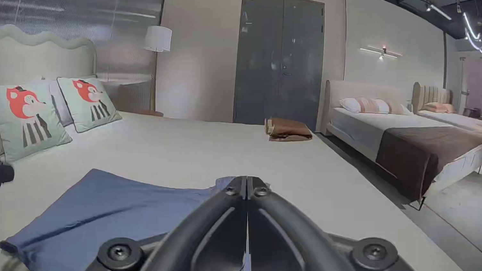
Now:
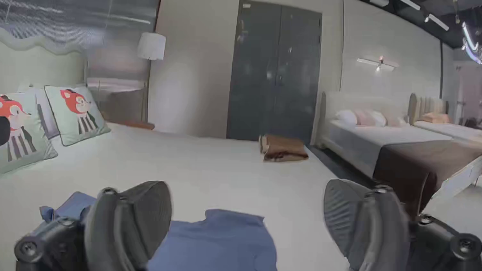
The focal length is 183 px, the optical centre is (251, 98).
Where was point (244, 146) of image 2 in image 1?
[250, 128]
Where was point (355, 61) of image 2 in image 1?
[358, 51]
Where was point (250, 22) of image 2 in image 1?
[253, 14]
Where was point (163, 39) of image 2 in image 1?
[169, 31]
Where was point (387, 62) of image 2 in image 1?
[390, 51]
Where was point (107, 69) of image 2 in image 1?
[115, 62]
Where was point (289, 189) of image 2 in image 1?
[292, 163]
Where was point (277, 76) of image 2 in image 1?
[281, 66]
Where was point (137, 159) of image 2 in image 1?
[149, 140]
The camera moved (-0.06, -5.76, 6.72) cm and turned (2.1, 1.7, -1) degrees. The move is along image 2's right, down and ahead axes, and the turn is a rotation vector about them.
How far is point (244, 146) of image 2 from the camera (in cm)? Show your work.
Match in image 1: (250, 128)
Lens distortion: small
With the camera's turn undone = (250, 128) rotated by (-2.1, -1.7, 1) degrees = (244, 135)
Disparity in y = 135 - 146 = -11 px
Pixels from centre = 135 - 98 = 37 px
Depth = (focal length * move down - pixels from centre * move ahead) / disparity = (183 * (-5.76) - 37 * 6.72) / (-11) = (-1054.08 - 248.64) / (-11) = -1302.72 / (-11) = 118.4 cm
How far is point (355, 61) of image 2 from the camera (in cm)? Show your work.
Match in image 1: (358, 51)
Lens distortion: too large to triangulate
Estimated depth: about 297.8 cm
